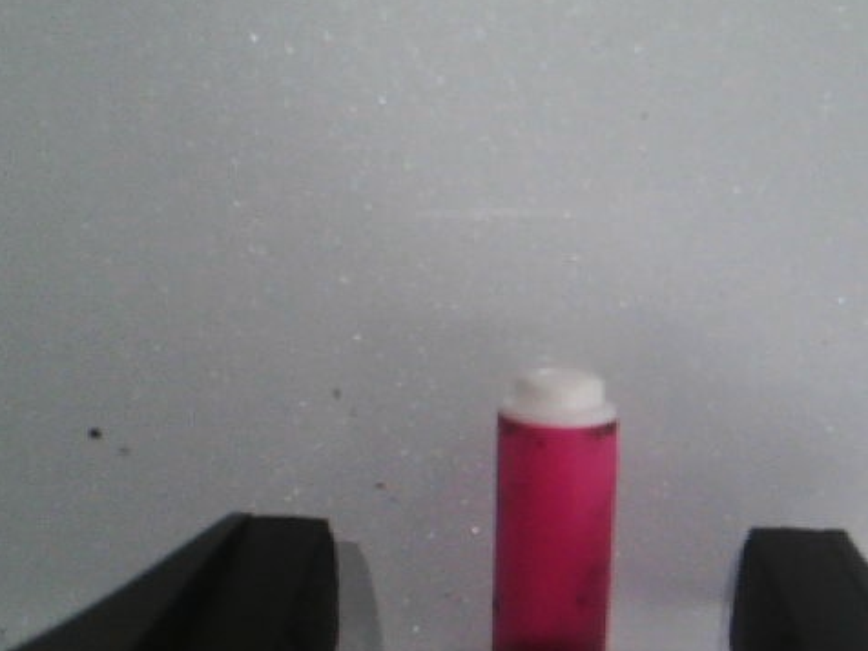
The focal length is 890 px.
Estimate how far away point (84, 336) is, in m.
0.133
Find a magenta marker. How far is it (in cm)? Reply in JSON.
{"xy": [557, 422], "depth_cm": 11.9}
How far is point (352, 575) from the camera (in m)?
0.137
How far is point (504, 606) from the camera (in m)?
0.127
